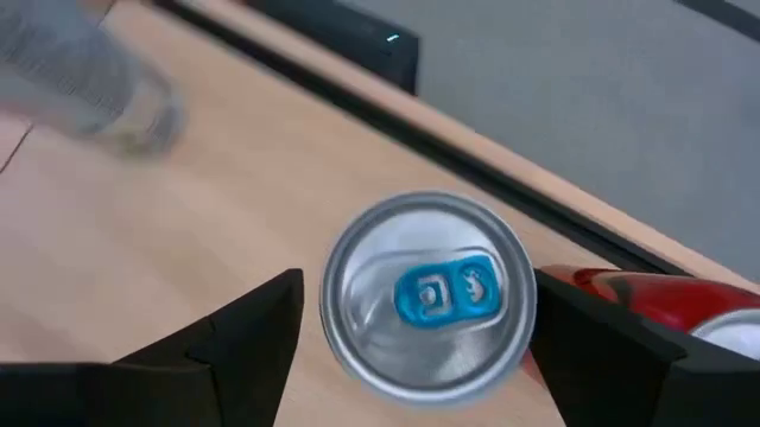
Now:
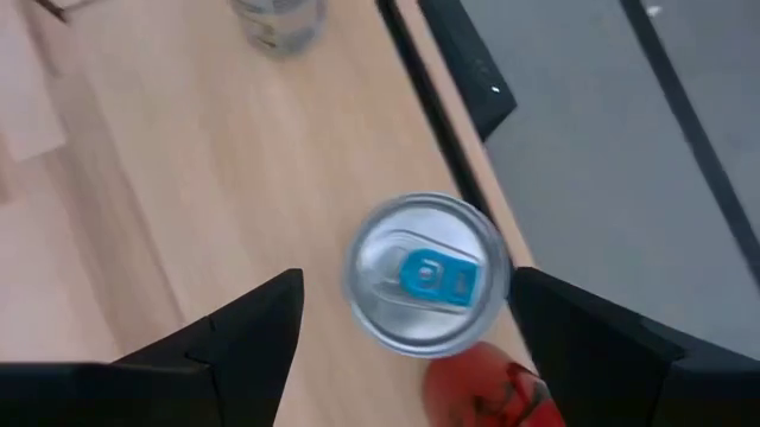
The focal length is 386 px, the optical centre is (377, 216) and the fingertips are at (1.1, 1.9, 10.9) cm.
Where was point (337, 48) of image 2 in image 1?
[207, 106]
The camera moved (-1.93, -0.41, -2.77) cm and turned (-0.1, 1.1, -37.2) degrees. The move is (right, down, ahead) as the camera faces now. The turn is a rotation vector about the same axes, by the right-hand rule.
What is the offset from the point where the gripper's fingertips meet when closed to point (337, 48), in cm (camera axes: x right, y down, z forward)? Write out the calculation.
Same point in image 1: (207, 106)
Lens distortion: small
Corrected for the turn = (207, 106) rotated by (0.1, -1.1, 37.2) degrees = (301, 21)
Parallax in x = 301 - 337 = -36 px
Pixels from centre = 301 - 377 = -76 px
Depth = (focal length * move right - pixels from centre * move ahead) / parallax = (386 * (-1.93) - (-76) * (-2.77)) / (-36) = (-744.98 - 210.52) / (-36) = -955.5 / (-36) = 26.5 cm
Right of the camera = (x - centre x) * depth / focal length = (337 - 377) * 26.5 / 386 = -2.7 cm
Down from the camera = (y - centre y) * depth / focal length = (48 - 216) * 26.5 / 386 = -11.5 cm
Offset = (right, down, depth) - fingertips = (-2.7, -11.5, 26.5) - (1.1, 1.9, 10.9) = (-3.8, -13.4, 15.6) cm
Would closing now pinch that exact spot? no
